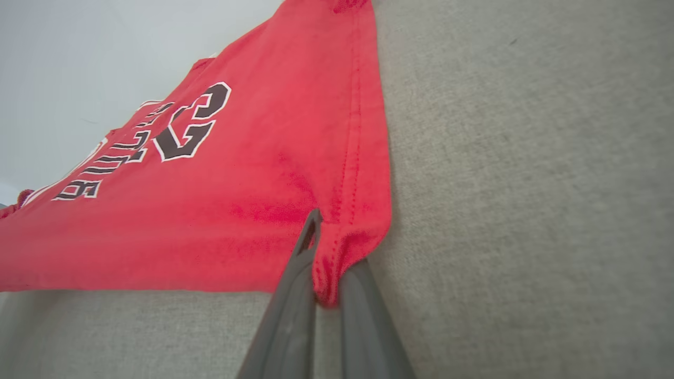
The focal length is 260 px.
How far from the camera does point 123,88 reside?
52.5 centimetres

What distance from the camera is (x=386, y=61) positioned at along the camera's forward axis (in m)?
0.15

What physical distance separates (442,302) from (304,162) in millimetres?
81

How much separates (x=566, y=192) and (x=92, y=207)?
26.5 centimetres

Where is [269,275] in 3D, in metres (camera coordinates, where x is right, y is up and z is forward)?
(-0.027, -0.036, 0.107)

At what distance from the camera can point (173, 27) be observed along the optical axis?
0.43 metres

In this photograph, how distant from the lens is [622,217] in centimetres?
7.3

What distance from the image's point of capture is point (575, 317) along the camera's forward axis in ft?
0.23

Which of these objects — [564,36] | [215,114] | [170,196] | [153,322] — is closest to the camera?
[564,36]

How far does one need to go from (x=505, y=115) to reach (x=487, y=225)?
4.7 cm

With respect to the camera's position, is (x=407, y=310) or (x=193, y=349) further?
(x=193, y=349)

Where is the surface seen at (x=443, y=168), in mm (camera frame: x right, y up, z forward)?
(43, 8, 102)

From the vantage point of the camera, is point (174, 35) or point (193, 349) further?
point (174, 35)

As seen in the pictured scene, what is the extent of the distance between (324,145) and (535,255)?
92mm

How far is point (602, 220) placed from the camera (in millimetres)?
75

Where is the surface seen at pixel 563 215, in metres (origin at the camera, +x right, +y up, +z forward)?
(0.072, -0.008, 0.079)

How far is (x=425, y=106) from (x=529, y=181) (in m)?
0.05

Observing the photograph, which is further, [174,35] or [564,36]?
[174,35]

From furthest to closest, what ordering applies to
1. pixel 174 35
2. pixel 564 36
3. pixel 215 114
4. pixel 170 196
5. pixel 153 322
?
pixel 174 35
pixel 215 114
pixel 170 196
pixel 153 322
pixel 564 36

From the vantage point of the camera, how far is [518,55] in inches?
4.40

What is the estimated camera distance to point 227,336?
0.359 feet

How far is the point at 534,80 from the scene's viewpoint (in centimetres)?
10.3
